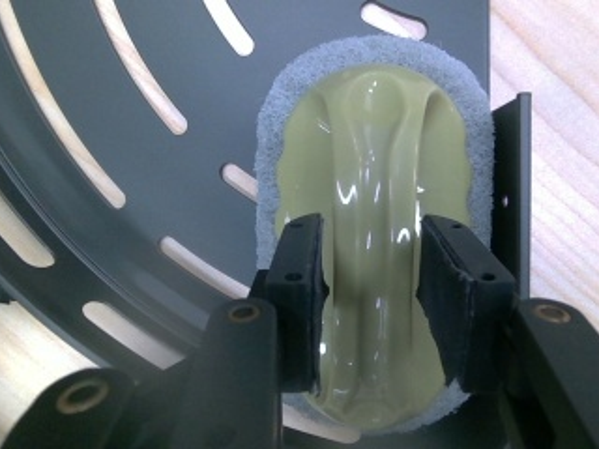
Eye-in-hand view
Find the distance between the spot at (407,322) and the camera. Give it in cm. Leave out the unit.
9.9
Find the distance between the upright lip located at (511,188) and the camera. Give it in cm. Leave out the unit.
11.9
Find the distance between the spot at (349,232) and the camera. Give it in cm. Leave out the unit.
9.7
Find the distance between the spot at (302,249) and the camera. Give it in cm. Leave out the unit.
8.7
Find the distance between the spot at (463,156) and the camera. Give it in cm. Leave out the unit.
11.5
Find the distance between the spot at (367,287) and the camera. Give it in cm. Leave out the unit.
9.7
